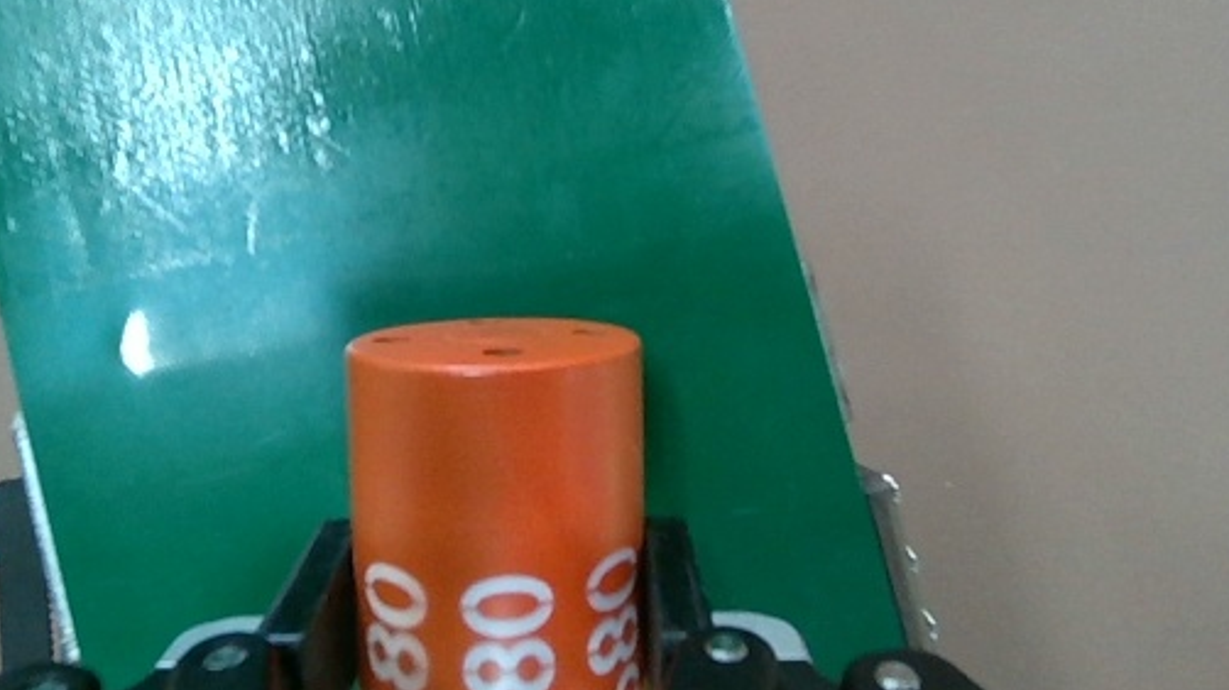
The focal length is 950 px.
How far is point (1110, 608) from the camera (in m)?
0.258
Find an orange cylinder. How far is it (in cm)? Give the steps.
Location: (493, 426)
Edge pixels: (355, 557), (637, 550)
Span in pixels = sqrt((637 - 355)^2 + (557 - 550)^2) = 282 px
Physical span: about 3.9 cm
Distance = focal length * physical span / span in pixels = 950 * 3.9 / 282 = 13.1 cm
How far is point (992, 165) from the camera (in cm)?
26.6
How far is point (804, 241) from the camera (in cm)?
25.9
